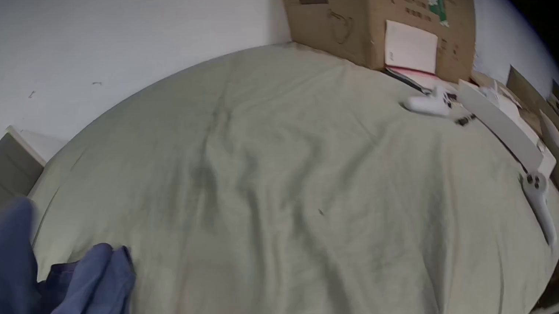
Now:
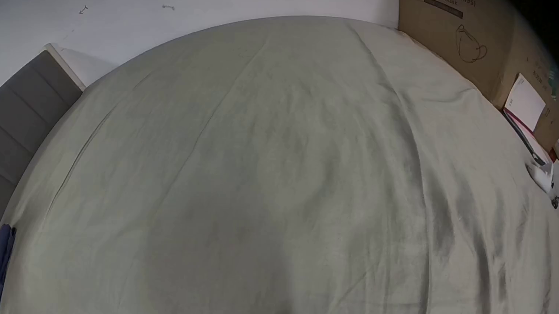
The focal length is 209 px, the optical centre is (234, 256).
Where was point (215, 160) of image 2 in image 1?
[96, 215]
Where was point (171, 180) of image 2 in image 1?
[78, 232]
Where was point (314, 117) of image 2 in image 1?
[147, 169]
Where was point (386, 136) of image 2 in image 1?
[187, 160]
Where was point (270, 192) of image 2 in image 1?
[113, 226]
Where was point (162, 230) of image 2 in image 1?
[72, 261]
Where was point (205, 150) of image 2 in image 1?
[93, 210]
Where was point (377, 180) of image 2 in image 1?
[167, 195]
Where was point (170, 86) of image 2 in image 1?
[89, 165]
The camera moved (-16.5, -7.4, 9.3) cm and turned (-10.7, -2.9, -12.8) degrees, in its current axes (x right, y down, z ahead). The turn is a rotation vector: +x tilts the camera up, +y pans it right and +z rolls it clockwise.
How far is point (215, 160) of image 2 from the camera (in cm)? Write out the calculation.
Match in image 1: (96, 215)
Lens distortion: too large to triangulate
Depth ≈ 18.4 cm
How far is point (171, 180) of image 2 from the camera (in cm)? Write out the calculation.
Match in image 1: (78, 232)
Lens distortion: too large to triangulate
Depth ≈ 18.9 cm
